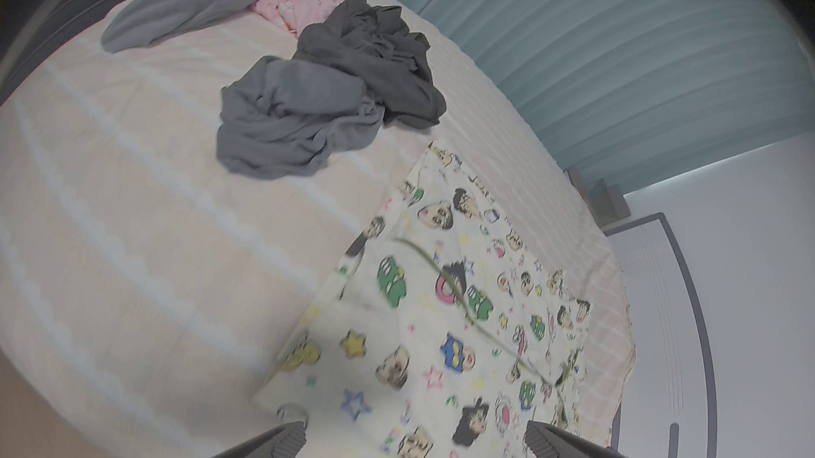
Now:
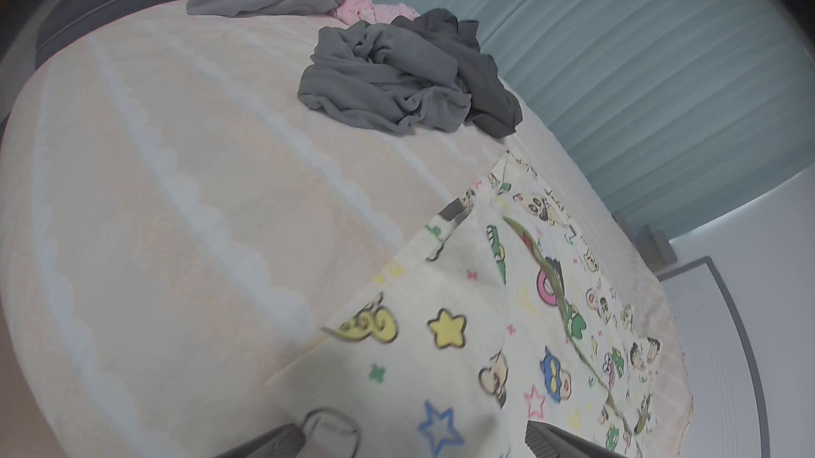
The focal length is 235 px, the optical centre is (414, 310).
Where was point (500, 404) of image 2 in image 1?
[399, 384]
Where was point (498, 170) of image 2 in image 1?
[413, 176]
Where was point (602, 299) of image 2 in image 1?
[523, 274]
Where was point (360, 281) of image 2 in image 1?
[292, 326]
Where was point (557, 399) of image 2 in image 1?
[459, 370]
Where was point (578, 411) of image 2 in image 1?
[482, 377]
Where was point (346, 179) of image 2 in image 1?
[270, 244]
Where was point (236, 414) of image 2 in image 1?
[240, 418]
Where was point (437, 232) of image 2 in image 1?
[344, 271]
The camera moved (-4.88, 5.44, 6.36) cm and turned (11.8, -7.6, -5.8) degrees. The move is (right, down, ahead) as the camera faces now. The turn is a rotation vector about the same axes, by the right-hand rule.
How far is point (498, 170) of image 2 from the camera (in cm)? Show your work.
Match in image 1: (413, 176)
Lens distortion: too large to triangulate
Depth by eye ≈ 24.7 cm
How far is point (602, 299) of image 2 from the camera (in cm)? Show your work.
Match in image 1: (523, 274)
Lens distortion: too large to triangulate
Depth by eye ≈ 32.0 cm
